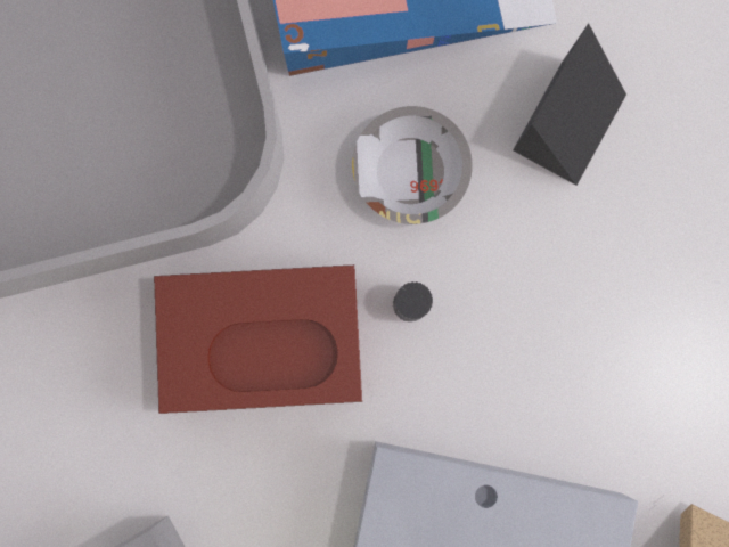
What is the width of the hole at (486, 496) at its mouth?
10mm
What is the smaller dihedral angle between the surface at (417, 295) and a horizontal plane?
0°
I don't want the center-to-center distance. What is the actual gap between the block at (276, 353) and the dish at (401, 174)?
26mm
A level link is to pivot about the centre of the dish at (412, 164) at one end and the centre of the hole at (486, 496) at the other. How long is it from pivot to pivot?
149mm
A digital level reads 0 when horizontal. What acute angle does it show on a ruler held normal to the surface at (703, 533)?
45°
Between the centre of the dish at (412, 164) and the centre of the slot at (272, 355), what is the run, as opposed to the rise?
106mm
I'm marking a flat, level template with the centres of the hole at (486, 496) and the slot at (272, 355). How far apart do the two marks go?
110mm
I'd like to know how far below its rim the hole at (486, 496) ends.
8mm
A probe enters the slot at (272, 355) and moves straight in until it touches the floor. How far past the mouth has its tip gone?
5mm
